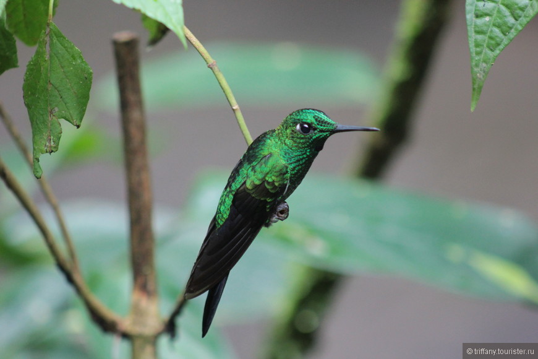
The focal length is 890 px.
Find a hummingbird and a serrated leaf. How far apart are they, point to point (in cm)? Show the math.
Hummingbird: at (258, 197), depth ≈ 30.8 cm
Serrated leaf: at (54, 91), depth ≈ 29.0 cm
Gap across the image ≈ 7.4 cm
Depth gap = 30.8 − 29.0 = 1.8 cm
Distance = √(gap across the image² + depth gap²) = √(7.4² + 1.8²) = 7.6 cm
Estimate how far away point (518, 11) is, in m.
0.270
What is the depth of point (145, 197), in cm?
43.1
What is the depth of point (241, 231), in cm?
30.8
